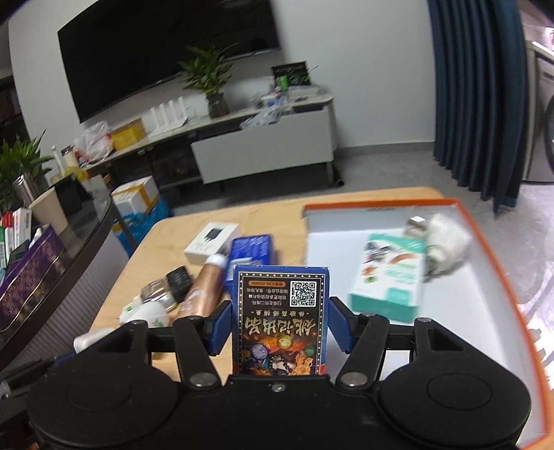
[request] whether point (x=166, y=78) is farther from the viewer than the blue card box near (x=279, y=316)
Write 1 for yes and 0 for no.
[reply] 1
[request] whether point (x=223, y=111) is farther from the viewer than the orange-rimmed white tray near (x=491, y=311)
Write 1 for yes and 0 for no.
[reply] 1
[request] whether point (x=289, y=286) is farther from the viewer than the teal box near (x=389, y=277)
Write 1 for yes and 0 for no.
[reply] 0
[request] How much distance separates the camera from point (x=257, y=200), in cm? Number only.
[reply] 130.8
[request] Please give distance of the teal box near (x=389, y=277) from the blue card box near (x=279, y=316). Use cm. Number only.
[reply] 16.1
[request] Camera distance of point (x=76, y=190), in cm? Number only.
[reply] 54.7
